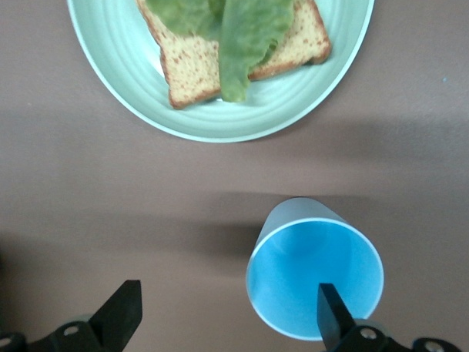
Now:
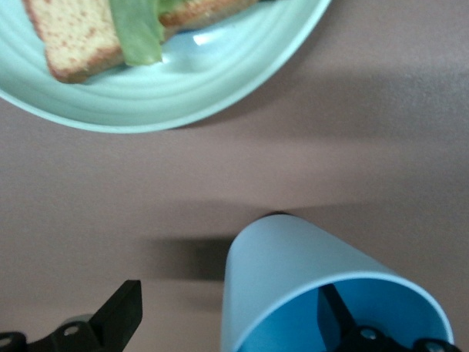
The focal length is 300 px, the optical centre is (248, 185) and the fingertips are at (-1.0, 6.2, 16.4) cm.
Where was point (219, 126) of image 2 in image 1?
[269, 142]
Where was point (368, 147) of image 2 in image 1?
[366, 159]
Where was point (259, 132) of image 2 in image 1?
[295, 147]
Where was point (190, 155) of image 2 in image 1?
[246, 160]
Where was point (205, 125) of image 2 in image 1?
[259, 140]
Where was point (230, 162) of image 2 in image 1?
[274, 166]
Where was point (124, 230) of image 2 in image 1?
[191, 213]
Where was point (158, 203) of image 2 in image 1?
[218, 194]
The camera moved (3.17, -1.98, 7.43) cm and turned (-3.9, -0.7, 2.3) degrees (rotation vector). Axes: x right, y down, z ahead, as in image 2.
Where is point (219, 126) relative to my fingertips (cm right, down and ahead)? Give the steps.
Match in image 1: (269, 142)
Lens distortion: small
With the camera's turn undone = (269, 142) rotated by (3.9, 0.7, -2.3) degrees = (271, 120)
Disparity in x = 271 − 219 = 52 px
Pixels from centre = 271 − 248 = 23 px
Depth = (focal length × move right − pixels from centre × move ahead) ÷ disparity = (300 × 3.17 − 23 × 7.43) ÷ 52 = (951 − 170.89) ÷ 52 = 780.11 ÷ 52 = 15.0 cm
Right of the camera = (x − centre x) × depth ÷ focal length = (219 − 248) × 15.0 ÷ 300 = -1.4 cm
Down from the camera = (y − centre y) × depth ÷ focal length = (126 − 185) × 15.0 ÷ 300 = -3.0 cm
Offset = (right, down, depth) − fingertips = (-1.4, -3.0, 15.0) − (-1.0, 6.2, 16.4) = (-0.4, -9.2, -1.4) cm
Between the fingers? no
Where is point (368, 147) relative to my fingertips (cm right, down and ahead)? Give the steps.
Match in image 1: (366, 159)
Lens distortion: small
With the camera's turn undone = (366, 159) rotated by (3.9, 0.7, -2.3) degrees = (370, 133)
Disparity in y = 133 − 147 = -14 px
Pixels from centre = 133 − 185 = -52 px
Depth = (focal length × move down − pixels from centre × move ahead) ÷ disparity = (300 × (-1.98) − (-52) × 7.43) ÷ (-14) = (-594 − (-386.36)) ÷ (-14) = -207.64 ÷ (-14) = 14.8 cm
Right of the camera = (x − centre x) × depth ÷ focal length = (368 − 248) × 14.8 ÷ 300 = 5.9 cm
Down from the camera = (y − centre y) × depth ÷ focal length = (147 − 185) × 14.8 ÷ 300 = -1.9 cm
Offset = (right, down, depth) − fingertips = (5.9, -1.9, 14.8) − (-1.0, 6.2, 16.4) = (6.9, -8.1, -1.6) cm
Between the fingers? no
